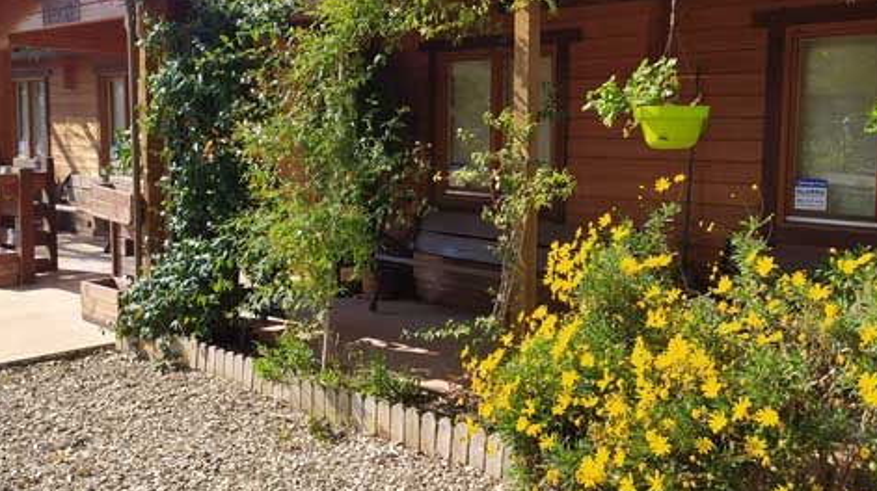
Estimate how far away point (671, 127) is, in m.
4.152
